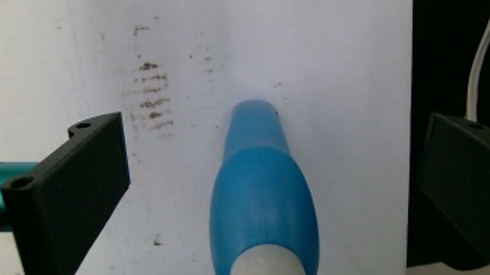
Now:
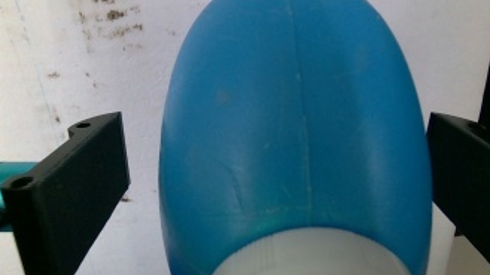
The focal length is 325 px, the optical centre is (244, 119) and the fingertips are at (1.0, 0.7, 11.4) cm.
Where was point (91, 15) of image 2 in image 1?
[138, 116]
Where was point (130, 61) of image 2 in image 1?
[164, 145]
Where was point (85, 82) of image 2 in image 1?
[132, 159]
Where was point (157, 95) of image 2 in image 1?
[183, 167]
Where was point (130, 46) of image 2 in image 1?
[164, 135]
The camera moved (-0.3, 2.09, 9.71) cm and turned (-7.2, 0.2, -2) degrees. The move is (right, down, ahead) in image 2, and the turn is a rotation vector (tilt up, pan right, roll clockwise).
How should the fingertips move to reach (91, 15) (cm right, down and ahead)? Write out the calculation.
Same point in image 1: (138, 116)
Lens distortion: small
Without the rotation = (138, 116) rotated by (7.2, -0.2, 2) degrees = (137, 71)
Disparity in y = 71 - 15 = 56 px
Pixels from centre = 71 - 119 = -48 px
Depth = (focal length * move down - pixels from centre * move ahead) / disparity = (325 * 2.09 - (-48) * 9.71) / 56 = (679.25 - (-466.08)) / 56 = 1145.33 / 56 = 20.5 cm
Right of the camera = (x - centre x) * depth / focal length = (91 - 244) * 20.5 / 325 = -9.7 cm
Down from the camera = (y - centre y) * depth / focal length = (15 - 119) * 20.5 / 325 = -6.6 cm
From the fingertips = (right, down, depth) - fingertips = (-9.7, -6.6, 20.5) - (1.0, 0.7, 11.4) = (-10.7, -7.3, 9.1) cm
Between the fingers? no
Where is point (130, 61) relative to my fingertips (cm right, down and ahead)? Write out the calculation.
Same point in image 1: (164, 145)
Lens distortion: small
Without the rotation = (164, 145) rotated by (7.2, -0.2, 2) degrees = (163, 101)
Disparity in y = 101 - 61 = 40 px
Pixels from centre = 101 - 119 = -18 px
Depth = (focal length * move down - pixels from centre * move ahead) / disparity = (325 * 2.09 - (-18) * 9.71) / 40 = (679.25 - (-174.78)) / 40 = 854.03 / 40 = 21.4 cm
Right of the camera = (x - centre x) * depth / focal length = (130 - 244) * 21.4 / 325 = -7.5 cm
Down from the camera = (y - centre y) * depth / focal length = (61 - 119) * 21.4 / 325 = -3.8 cm
From the fingertips = (right, down, depth) - fingertips = (-7.5, -3.8, 21.4) - (1.0, 0.7, 11.4) = (-8.5, -4.5, 10.0) cm
Between the fingers? no
